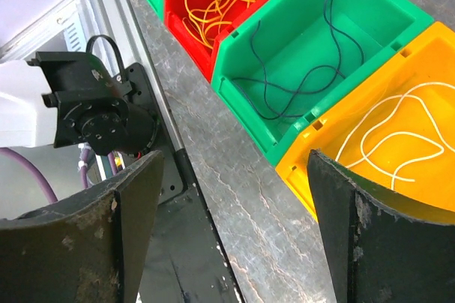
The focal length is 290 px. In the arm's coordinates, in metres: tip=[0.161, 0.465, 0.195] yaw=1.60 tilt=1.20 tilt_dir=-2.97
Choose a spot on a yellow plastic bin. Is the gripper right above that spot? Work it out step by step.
Yellow plastic bin: pixel (438, 59)
Spot straight below the gripper: (284, 183)
Error right in the image ~ 0.137 m
Error up in the image ~ 0.091 m
Image right, in the arm's axes = (cos(yaw), sin(yaw)) = (cos(1.60), sin(1.60)) = (-0.029, 1.000)
Image up, in the arm's axes = (-sin(yaw), cos(yaw)) = (-1.000, -0.029)
Move = error right * image right + error up * image up = 0.137 * (-0.029, 1.000) + 0.091 * (-1.000, -0.029) = (-0.095, 0.134) m
Target = tip + move = (0.161, 0.465) + (-0.095, 0.134) = (0.066, 0.599) m
Length of the move = sqrt((-0.095)**2 + 0.134**2) = 0.164 m
Lined up (within 0.02 m)? 0.164 >= 0.02, so no
